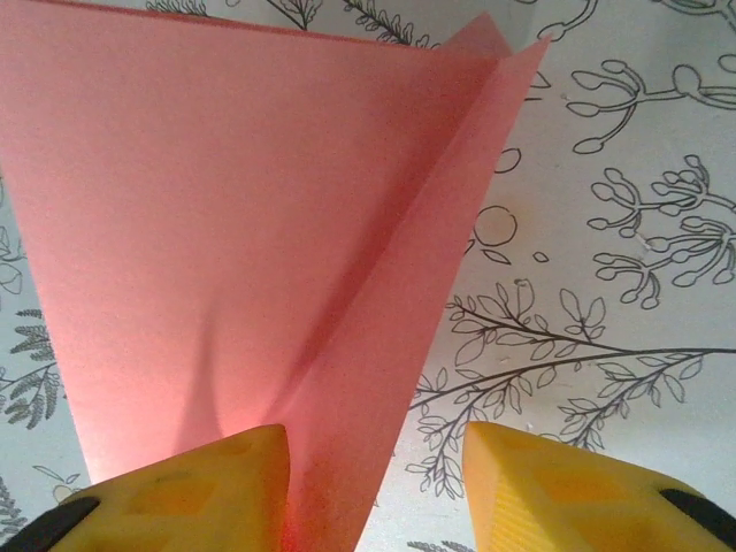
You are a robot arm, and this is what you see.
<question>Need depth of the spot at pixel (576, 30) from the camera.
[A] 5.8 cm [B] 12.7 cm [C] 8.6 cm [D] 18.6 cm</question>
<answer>[C] 8.6 cm</answer>
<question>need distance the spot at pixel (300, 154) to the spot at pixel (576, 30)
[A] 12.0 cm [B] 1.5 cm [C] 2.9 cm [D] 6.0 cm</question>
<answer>[D] 6.0 cm</answer>
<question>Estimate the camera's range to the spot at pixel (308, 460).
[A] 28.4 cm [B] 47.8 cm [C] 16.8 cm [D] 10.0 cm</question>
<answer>[D] 10.0 cm</answer>
